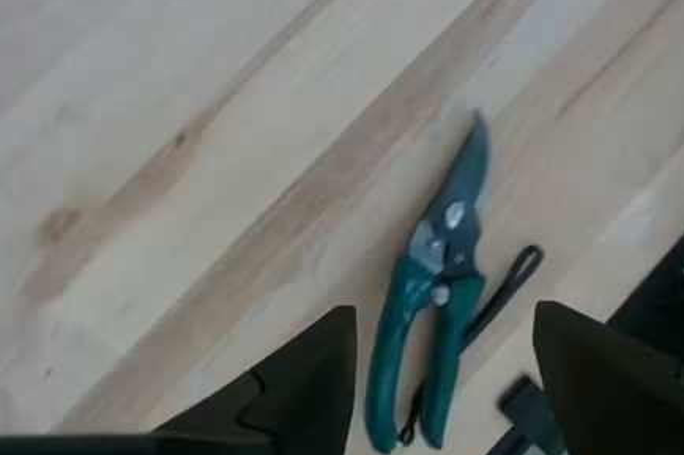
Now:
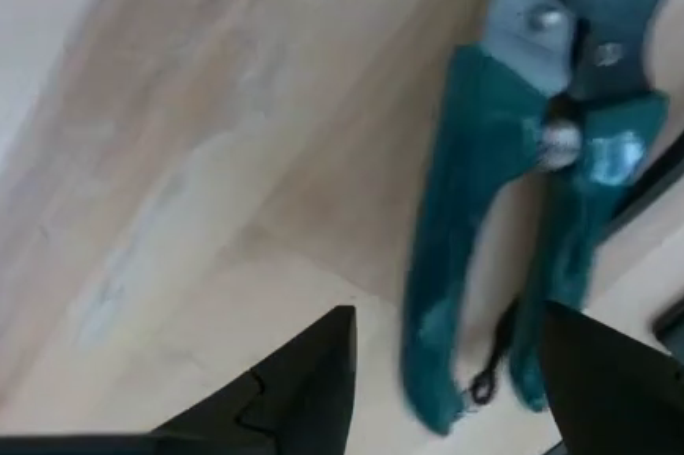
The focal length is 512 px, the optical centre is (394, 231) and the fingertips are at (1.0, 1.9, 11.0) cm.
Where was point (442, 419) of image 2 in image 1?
[385, 441]
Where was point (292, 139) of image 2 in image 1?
[320, 290]
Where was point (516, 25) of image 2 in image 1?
[421, 246]
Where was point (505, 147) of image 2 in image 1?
[418, 294]
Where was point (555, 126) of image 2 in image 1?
[439, 286]
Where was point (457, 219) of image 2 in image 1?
[395, 328]
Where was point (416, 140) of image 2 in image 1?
[377, 299]
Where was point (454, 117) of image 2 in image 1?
[396, 282]
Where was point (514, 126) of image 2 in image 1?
[421, 286]
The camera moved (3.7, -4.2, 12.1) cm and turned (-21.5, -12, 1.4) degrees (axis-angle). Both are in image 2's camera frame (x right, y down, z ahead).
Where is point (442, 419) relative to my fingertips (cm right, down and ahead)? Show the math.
Same point in image 1: (385, 441)
Lens distortion: small
Without the rotation = (385, 441) rotated by (21.5, 12, -1.4) degrees = (494, 238)
Disparity in y = 238 - 419 = -181 px
Pixels from centre = 238 - 231 = 7 px
Depth = (focal length * move down - pixels from centre * move ahead) / disparity = (512 * (-4.2) - 7 * 12.1) / (-181) = (-2150.4 - 84.7) / (-181) = -2235.1 / (-181) = 12.3 cm
Right of the camera = (x - centre x) * depth / focal length = (442 - 394) * 12.3 / 512 = 1.2 cm
Down from the camera = (y - centre y) * depth / focal length = (419 - 231) * 12.3 / 512 = 4.5 cm
Offset = (right, down, depth) - fingertips = (1.2, 4.5, 12.3) - (1.0, 1.9, 11.0) = (0.2, 2.6, 1.3) cm
Between the fingers? no
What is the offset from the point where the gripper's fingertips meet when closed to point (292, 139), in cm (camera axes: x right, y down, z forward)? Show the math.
Same point in image 1: (320, 290)
Lens distortion: small
Without the rotation = (320, 290) rotated by (21.5, 12, -1.4) degrees = (428, 95)
Disparity in x = 428 - 292 = 136 px
Pixels from centre = 428 - 394 = 34 px
Depth = (focal length * move right - pixels from centre * move ahead) / disparity = (512 * 3.7 - 34 * 12.1) / 136 = (1894.4 - 411.4) / 136 = 1483 / 136 = 10.9 cm
Right of the camera = (x - centre x) * depth / focal length = (292 - 394) * 10.9 / 512 = -2.2 cm
Down from the camera = (y - centre y) * depth / focal length = (139 - 231) * 10.9 / 512 = -2.0 cm
Offset = (right, down, depth) - fingertips = (-2.2, -2.0, 10.9) - (1.0, 1.9, 11.0) = (-3.2, -3.9, -0.1) cm
Between the fingers? no
